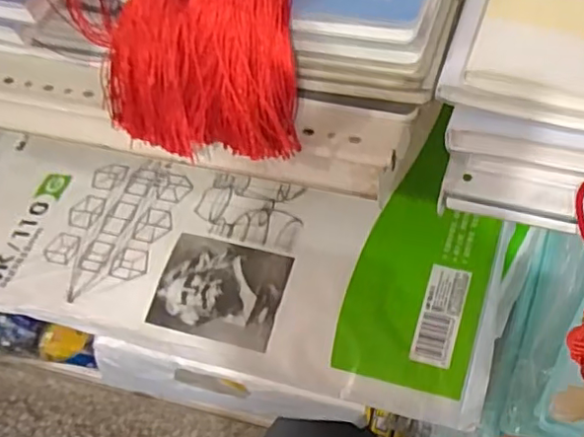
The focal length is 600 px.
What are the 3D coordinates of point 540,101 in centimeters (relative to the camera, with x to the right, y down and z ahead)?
(13.1, -6.2, 29.9)

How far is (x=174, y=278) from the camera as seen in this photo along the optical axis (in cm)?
54.3

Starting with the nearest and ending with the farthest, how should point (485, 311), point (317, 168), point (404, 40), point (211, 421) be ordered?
1. point (404, 40)
2. point (317, 168)
3. point (485, 311)
4. point (211, 421)

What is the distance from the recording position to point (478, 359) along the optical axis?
0.46 m

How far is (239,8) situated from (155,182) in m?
0.30

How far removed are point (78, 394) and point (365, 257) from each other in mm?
841

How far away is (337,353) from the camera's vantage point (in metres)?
0.49

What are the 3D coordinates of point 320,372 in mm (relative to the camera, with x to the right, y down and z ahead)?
(26, 126, 489)

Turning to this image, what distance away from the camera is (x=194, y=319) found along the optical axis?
531 mm

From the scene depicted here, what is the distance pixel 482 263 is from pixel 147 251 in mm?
292

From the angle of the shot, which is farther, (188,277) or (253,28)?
(188,277)

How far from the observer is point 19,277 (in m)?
0.59

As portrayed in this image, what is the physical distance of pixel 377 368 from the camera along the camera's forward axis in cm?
48.0

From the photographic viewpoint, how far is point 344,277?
1.675 ft

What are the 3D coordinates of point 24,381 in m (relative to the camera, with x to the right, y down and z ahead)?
(-0.472, 0.305, 1.228)

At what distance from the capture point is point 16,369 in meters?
1.23

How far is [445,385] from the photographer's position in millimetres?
462

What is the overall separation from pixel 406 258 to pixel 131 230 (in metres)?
0.25

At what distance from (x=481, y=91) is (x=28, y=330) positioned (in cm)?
86.2

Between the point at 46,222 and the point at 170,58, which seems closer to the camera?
the point at 170,58

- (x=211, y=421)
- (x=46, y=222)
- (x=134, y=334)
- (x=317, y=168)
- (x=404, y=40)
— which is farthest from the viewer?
(x=211, y=421)

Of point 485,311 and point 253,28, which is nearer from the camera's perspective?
point 253,28

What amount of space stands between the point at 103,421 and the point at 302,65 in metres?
0.96
